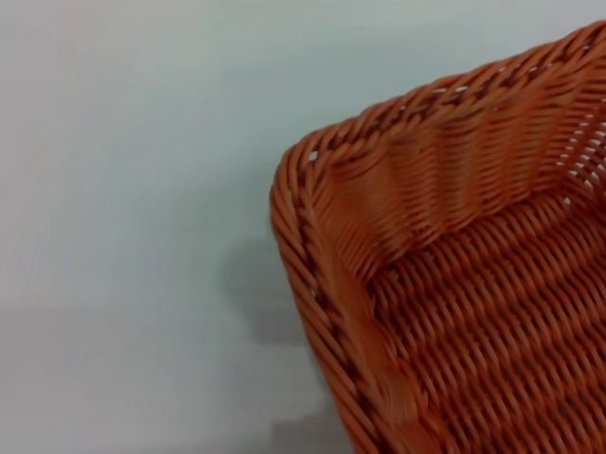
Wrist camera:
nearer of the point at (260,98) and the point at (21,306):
point at (21,306)
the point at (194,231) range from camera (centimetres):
33.5
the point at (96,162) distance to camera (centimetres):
34.7
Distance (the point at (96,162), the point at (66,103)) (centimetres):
4.6
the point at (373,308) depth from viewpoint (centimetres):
32.1
